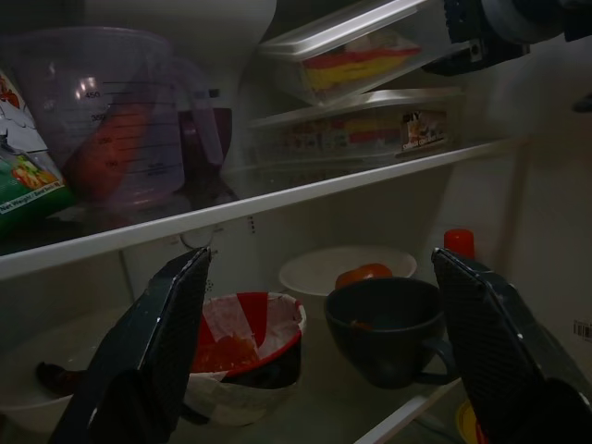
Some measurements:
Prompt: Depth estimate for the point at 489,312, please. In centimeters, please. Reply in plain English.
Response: The distance between the lens and the point at 489,312 is 7.6cm.

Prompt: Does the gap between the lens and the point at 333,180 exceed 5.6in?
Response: Yes.

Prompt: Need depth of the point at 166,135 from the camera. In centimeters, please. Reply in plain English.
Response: The camera sees the point at 166,135 at a depth of 24.5cm.

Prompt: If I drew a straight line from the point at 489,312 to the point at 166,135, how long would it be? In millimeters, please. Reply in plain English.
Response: The estimated distance from the point at 166,135 to the point at 489,312 is 222mm.

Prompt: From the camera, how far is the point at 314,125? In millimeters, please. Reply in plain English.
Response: The point at 314,125 appears at a camera distance of 360mm.

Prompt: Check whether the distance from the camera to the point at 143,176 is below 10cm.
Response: No.

